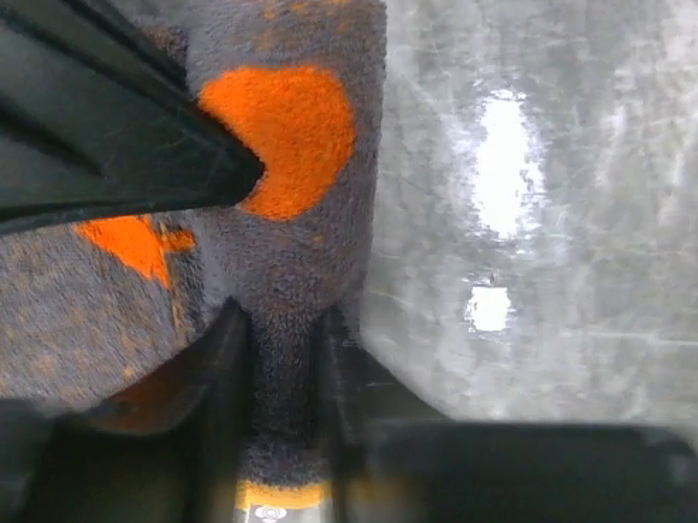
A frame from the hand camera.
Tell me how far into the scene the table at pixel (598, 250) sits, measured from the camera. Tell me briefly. The table at pixel (598, 250) appears at a camera distance of 15.6 centimetres.
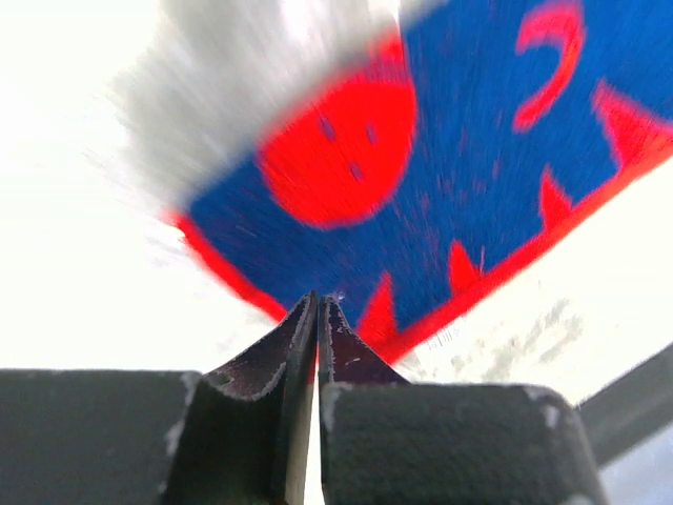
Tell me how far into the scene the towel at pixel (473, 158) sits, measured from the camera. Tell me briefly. The towel at pixel (473, 158) appears at a camera distance of 16.8 centimetres.
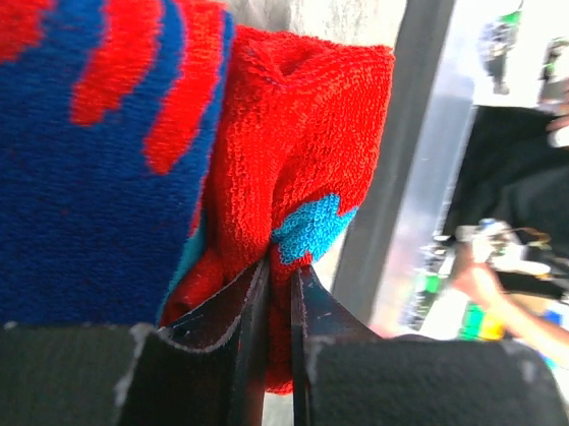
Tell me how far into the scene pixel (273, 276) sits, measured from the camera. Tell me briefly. Pixel (273, 276) appears at a camera distance of 12.0 centimetres.
